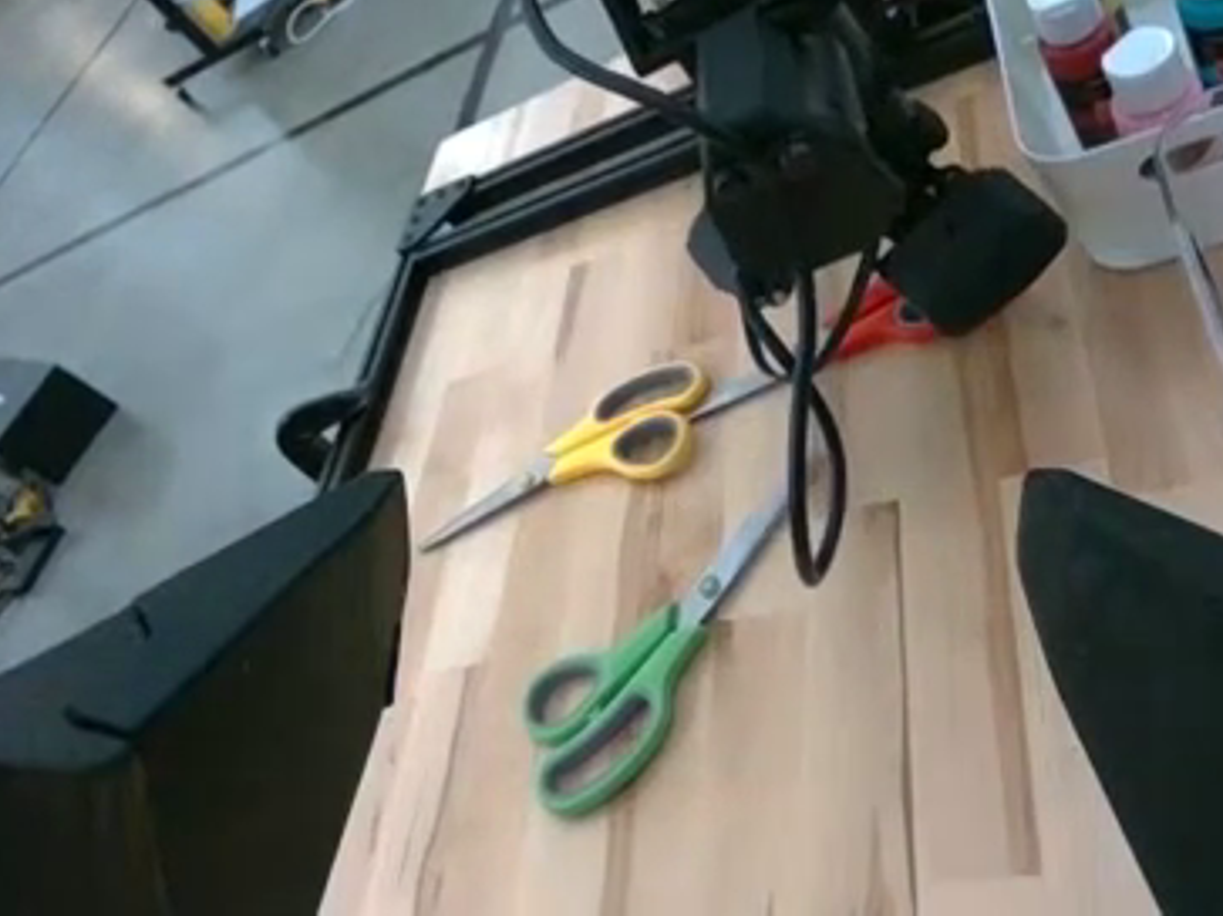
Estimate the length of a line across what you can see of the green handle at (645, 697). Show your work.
Actual size: about 10.3 cm
Edges: (550, 808), (707, 626)
Apparent size = sqrt((707 - 550)^2 + (808 - 626)^2) = 240 px
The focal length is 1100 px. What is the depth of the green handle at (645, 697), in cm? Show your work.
Depth = focal length * actual size / apparent size = 1100 * 10.3 / 240 = 47.2 cm
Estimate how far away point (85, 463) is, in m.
3.06
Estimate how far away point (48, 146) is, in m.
5.17
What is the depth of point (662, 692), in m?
0.47
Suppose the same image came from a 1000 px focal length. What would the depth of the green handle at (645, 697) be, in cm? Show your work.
Depth = focal length * actual size / apparent size = 1000 * 10.3 / 240 = 42.9 cm
